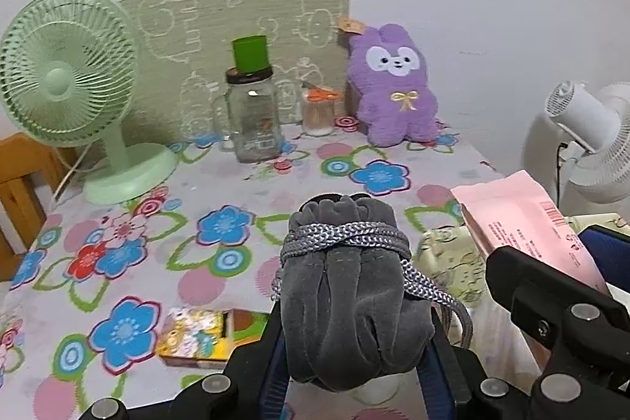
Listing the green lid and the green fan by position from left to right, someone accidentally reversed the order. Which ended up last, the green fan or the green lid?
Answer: the green fan
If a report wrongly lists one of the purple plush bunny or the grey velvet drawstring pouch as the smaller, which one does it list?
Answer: the purple plush bunny
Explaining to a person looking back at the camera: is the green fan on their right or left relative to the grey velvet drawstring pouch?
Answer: right
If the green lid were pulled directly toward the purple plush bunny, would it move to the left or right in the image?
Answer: right
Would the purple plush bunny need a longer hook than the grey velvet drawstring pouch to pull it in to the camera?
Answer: yes
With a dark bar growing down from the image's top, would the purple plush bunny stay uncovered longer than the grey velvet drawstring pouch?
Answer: no
